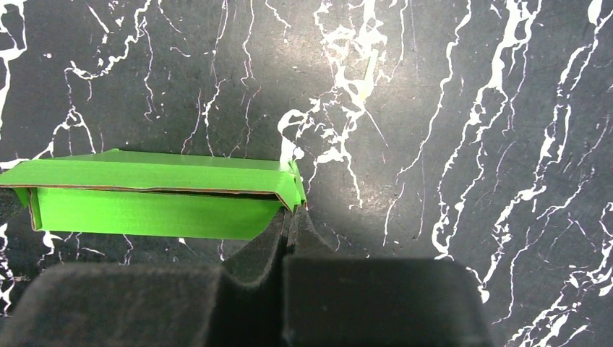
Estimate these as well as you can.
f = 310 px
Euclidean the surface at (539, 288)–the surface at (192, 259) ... 300 mm
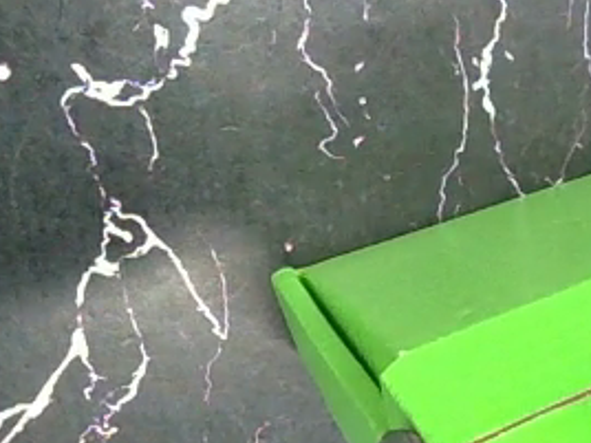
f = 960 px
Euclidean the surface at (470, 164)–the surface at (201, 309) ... 73 mm
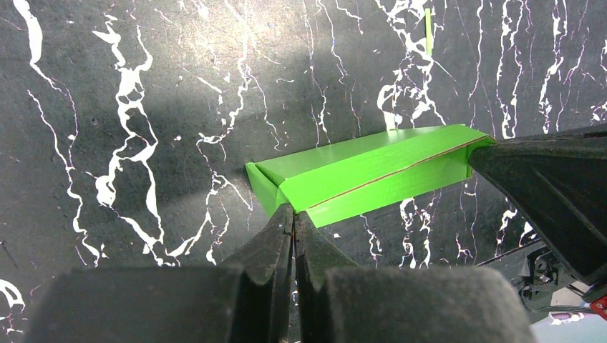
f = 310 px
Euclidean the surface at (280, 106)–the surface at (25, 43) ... 150 mm
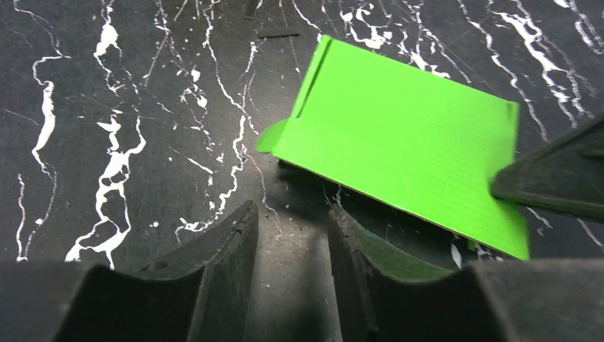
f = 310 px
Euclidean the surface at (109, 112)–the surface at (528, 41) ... 317 mm
